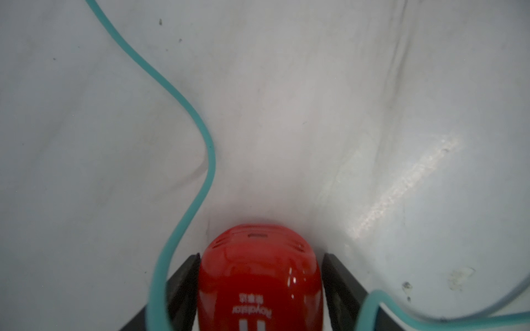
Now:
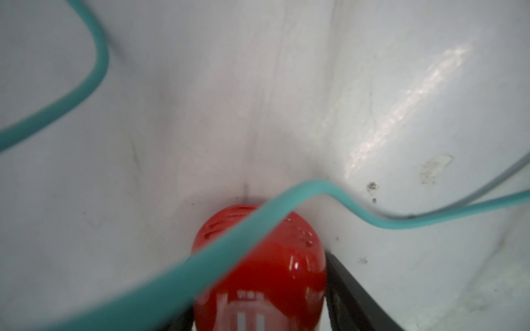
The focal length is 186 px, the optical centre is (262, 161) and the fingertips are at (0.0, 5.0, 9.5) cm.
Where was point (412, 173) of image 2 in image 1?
[440, 279]
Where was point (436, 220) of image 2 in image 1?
[468, 327]
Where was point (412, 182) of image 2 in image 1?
[441, 287]
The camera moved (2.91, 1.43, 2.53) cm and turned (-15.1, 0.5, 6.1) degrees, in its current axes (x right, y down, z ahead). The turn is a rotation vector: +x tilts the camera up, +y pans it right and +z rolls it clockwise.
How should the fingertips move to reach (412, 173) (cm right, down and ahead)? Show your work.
Same point in image 1: (440, 279)
Lens distortion: small, but non-square pixels can throw off triangulation
Estimated depth ≈ 7.6 cm
Right of the camera = (x − centre x) × depth ÷ focal length = (412 − 262) × 7.6 ÷ 186 = 6.1 cm
Down from the camera = (y − centre y) × depth ÷ focal length = (173 − 161) × 7.6 ÷ 186 = 0.5 cm
From the fingertips = (right, down, depth) − fingertips = (6.1, 0.5, 7.6) − (0.0, 5.0, 9.5) = (6.1, -4.5, -1.9) cm
Between the fingers? no
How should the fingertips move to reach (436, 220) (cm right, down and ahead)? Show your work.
Same point in image 1: (468, 327)
Lens distortion: small, but non-square pixels can throw off triangulation
Estimated depth ≈ 8.1 cm
Right of the camera ≈ 7.6 cm
Down from the camera ≈ 2.4 cm
From the fingertips = (right, down, depth) − fingertips = (7.6, 2.4, 8.1) − (0.0, 5.0, 9.5) = (7.6, -2.6, -1.4) cm
Between the fingers? no
